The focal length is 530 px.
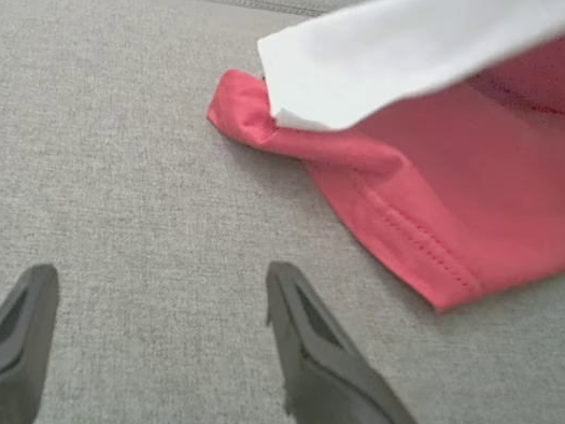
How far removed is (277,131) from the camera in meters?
0.208

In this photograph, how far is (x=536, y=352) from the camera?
192mm

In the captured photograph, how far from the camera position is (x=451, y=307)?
194 millimetres

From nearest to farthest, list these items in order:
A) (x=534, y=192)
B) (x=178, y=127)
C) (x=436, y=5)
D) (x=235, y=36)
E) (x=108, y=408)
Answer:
(x=108, y=408) < (x=436, y=5) < (x=178, y=127) < (x=534, y=192) < (x=235, y=36)

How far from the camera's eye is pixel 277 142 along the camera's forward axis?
0.678 feet

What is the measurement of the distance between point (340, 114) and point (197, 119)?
2.53 inches

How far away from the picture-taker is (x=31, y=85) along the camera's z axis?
0.221m

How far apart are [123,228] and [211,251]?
0.101 feet

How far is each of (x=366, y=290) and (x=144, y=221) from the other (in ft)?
0.258

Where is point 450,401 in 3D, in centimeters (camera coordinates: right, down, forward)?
(4.9, 5.6, 16.7)

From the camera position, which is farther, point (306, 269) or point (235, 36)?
point (235, 36)

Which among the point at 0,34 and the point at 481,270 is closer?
the point at 481,270

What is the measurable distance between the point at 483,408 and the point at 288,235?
0.262 feet

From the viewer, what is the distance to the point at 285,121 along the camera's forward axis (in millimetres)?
204

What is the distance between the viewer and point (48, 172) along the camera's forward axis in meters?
0.181

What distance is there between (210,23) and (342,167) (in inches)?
7.29

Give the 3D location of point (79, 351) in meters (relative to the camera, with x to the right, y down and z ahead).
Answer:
(-0.055, 0.038, 0.136)

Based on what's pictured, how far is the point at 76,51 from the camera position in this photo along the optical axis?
258 millimetres

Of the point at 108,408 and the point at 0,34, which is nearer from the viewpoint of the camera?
the point at 108,408

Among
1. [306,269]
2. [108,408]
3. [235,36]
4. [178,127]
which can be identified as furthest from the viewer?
[235,36]

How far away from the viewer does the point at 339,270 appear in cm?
18.9

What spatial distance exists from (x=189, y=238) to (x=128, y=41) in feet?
0.517

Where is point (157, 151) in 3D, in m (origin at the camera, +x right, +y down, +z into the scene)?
(-0.049, -0.025, 0.208)
